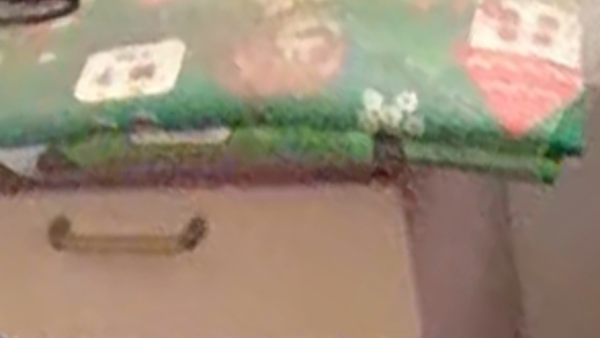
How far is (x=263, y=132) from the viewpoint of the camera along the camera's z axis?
0.96 m

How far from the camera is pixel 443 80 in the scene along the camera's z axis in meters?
0.97

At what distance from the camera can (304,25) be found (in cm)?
102.1

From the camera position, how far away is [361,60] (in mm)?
989

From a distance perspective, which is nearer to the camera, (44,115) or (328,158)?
(328,158)

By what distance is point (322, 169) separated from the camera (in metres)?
0.95

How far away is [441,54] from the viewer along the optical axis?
0.98 meters

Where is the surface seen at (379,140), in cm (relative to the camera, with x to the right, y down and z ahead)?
(5.1, -1.8, 94.0)

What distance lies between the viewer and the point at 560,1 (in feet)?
3.31

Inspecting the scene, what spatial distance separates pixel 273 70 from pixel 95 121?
0.408 feet

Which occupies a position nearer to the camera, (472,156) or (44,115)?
(472,156)

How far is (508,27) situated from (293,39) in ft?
0.48

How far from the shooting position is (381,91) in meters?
0.94

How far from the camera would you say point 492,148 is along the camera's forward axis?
93.5 cm

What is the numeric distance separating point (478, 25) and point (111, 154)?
0.864ft

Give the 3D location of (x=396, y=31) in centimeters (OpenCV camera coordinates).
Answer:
(6.6, -9.4, 101.5)

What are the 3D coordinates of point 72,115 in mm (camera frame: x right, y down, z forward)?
(-153, -36, 1020)

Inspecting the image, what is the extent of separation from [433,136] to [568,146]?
0.284ft

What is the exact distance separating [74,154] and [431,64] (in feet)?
0.81

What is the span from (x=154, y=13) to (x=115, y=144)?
142 mm
